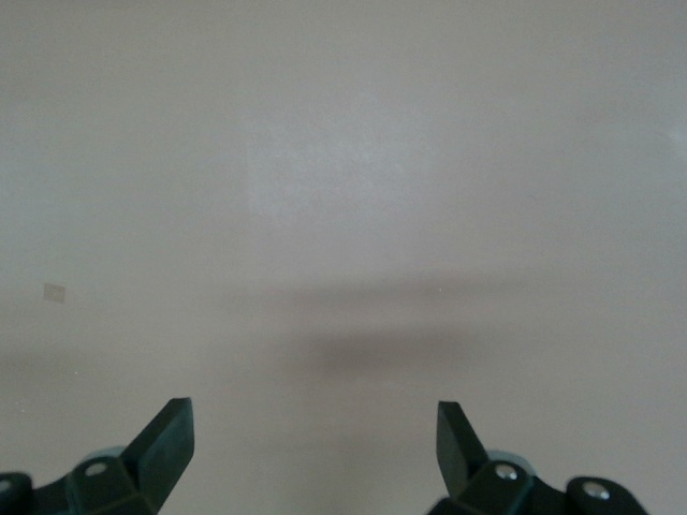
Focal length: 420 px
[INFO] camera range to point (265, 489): 22.8 inches
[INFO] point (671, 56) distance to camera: 20.3 inches
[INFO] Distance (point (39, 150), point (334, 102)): 15.8 inches
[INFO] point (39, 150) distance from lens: 21.7 inches
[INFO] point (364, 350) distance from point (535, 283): 9.5 inches
